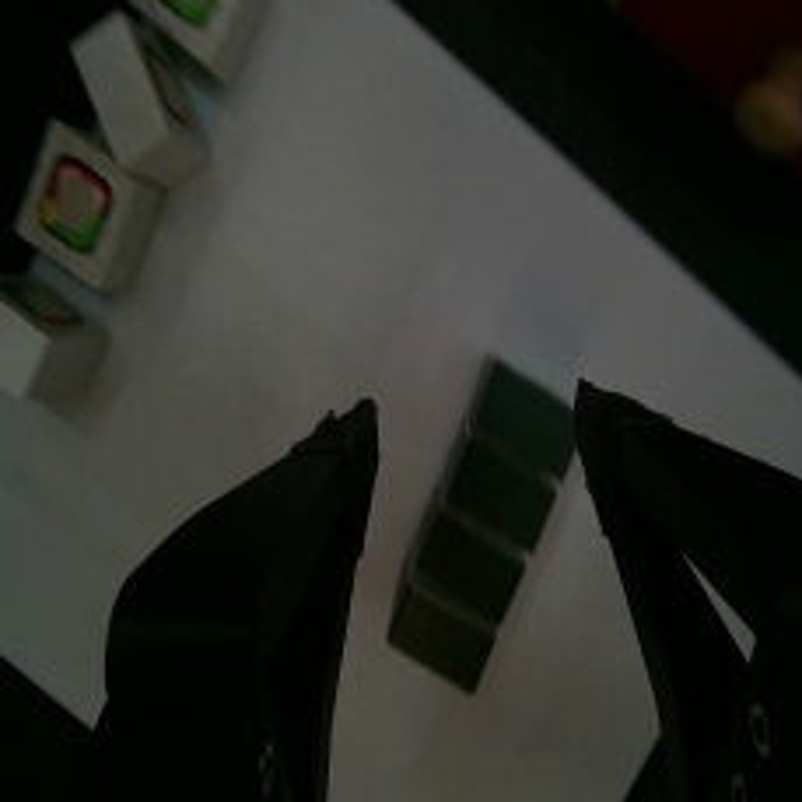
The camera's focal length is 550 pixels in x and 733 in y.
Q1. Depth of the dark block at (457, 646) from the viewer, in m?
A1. It's roughly 0.213 m from the lens.

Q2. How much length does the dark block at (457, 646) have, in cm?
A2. I'd put the dark block at (457, 646) at 3.7 cm.

